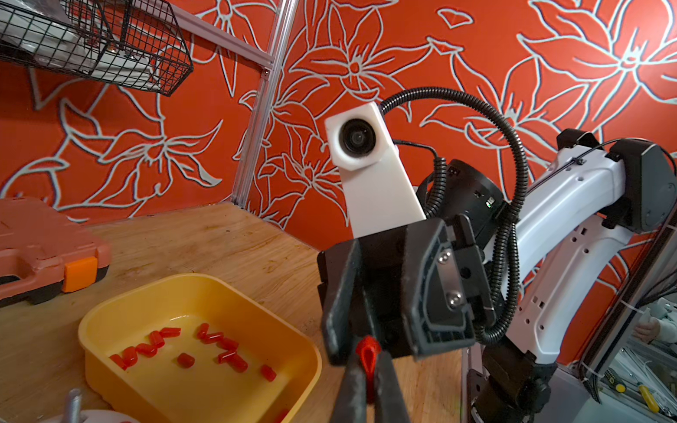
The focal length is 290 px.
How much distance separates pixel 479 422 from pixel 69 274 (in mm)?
606

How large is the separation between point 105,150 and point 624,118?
104.3 centimetres

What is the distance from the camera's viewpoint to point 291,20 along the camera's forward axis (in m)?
0.82

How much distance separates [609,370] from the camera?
0.67m

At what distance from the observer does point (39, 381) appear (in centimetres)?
33.3

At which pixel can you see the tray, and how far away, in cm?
[144,401], 27.9 cm

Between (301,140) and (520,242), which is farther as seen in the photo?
(301,140)

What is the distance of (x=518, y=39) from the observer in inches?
24.02

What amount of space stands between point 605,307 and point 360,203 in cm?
75.5

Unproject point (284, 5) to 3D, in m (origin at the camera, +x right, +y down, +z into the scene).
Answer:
(-0.144, -0.529, 0.802)

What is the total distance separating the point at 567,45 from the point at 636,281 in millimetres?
502

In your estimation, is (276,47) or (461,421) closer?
(461,421)

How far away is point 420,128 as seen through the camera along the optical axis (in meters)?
0.72

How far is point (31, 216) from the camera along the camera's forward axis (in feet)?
1.53

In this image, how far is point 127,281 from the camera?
1.613 ft

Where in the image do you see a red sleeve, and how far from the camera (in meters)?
(368, 356), 0.091 meters

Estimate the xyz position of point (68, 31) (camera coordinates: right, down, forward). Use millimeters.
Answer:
(-288, -182, 341)

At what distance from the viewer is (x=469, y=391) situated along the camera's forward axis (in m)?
0.49

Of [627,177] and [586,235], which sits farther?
[586,235]
